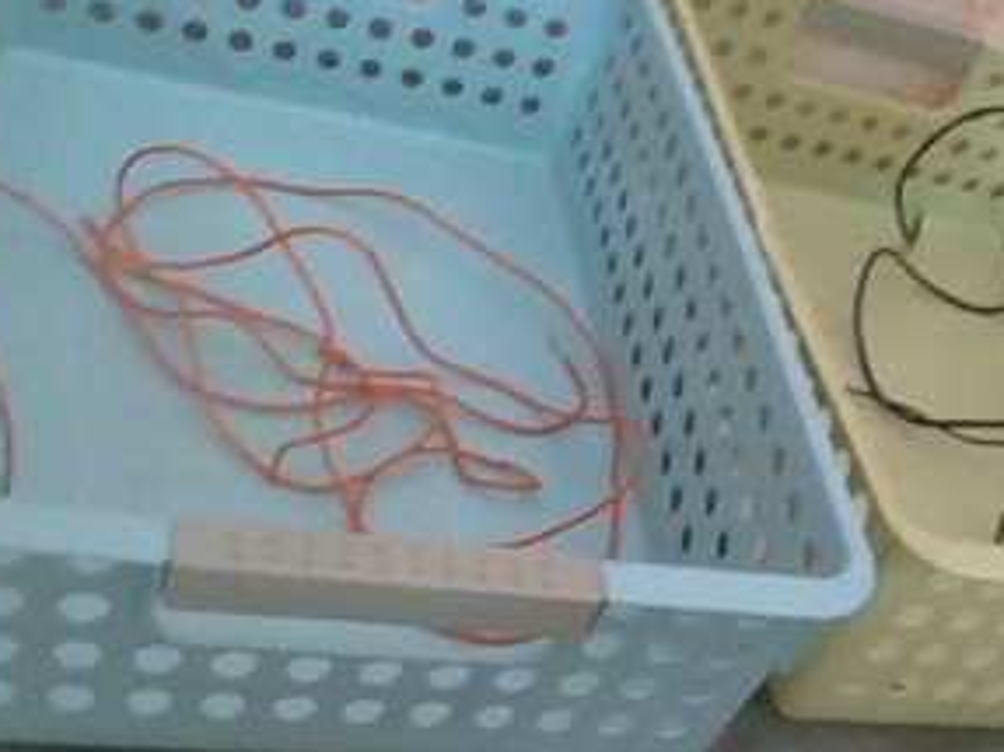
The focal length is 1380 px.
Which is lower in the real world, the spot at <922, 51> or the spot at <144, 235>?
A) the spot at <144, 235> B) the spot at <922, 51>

A)

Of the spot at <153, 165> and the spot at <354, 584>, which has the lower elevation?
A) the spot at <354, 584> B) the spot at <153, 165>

B)

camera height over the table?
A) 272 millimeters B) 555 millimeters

A)

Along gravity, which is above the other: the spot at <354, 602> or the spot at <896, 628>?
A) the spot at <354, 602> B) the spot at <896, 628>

A)

